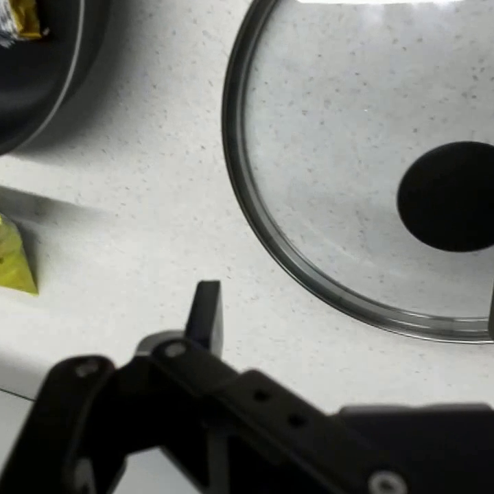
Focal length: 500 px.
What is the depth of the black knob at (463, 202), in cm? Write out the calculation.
True size ~ 5.5 cm
Edge pixels: (463, 141), (463, 252)
Size in the image = 252 - 141 = 111 px
Depth = focal length * true size / size in the image = 500 * 5.5 / 111 = 24.8 cm
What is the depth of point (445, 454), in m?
0.087
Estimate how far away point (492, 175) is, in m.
0.229
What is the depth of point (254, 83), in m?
0.306
